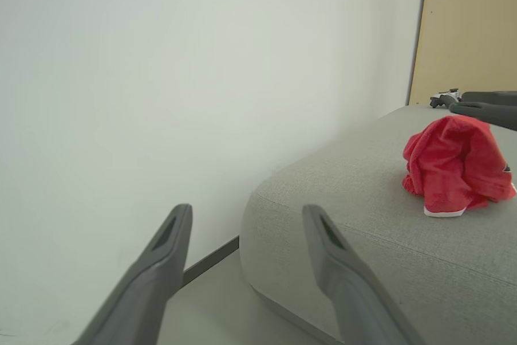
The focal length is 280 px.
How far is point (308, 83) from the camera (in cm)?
105.6
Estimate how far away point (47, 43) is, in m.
0.48
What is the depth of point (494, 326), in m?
0.33
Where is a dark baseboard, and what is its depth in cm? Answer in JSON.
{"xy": [216, 257], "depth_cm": 92.0}
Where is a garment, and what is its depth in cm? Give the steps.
Location: (460, 176)
Opposite edges: (402, 182), (499, 150)
Span in pixels = √((499 − 402)² + (182 − 150)²) = 102 px
Actual span ≈ 14.4 cm
Distance from the camera = focal length × actual span ÷ span in pixels = 280 × 14.4 ÷ 102 = 39.5 cm
